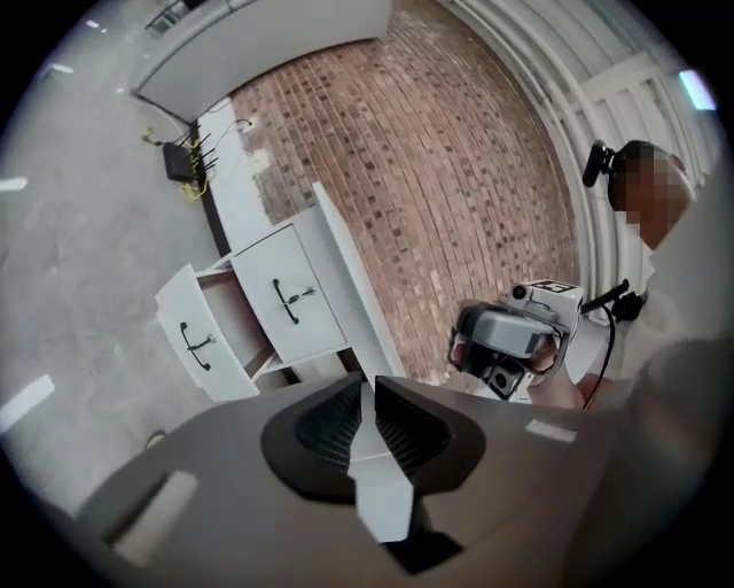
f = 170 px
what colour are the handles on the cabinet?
the handles are black.
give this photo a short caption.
a gripper's view of a white cabinet with an open drawer in a room with brick-patterned decor.
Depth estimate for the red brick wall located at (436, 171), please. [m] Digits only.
0.800
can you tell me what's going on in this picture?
it's a fisheye view past a black gripper towards a white cabinet with one drawer pulled open, with a brick-patterned surface behind it and a person on the right holding a handheld device.
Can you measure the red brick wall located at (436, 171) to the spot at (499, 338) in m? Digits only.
1.017
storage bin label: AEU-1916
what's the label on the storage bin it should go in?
the storage bin label is AEU-1916.
